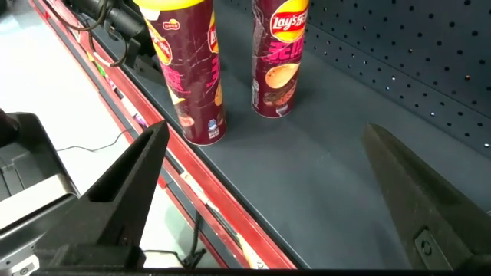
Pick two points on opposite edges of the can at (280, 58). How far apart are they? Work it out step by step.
True span ~ 5.7 cm
Opposite edges: (253, 58), (300, 59)
Span in pixels = sqrt((300 - 253)**2 + (59 - 58)**2) = 47 px
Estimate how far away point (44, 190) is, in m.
0.436
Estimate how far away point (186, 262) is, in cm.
106.0
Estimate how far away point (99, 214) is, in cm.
7.1
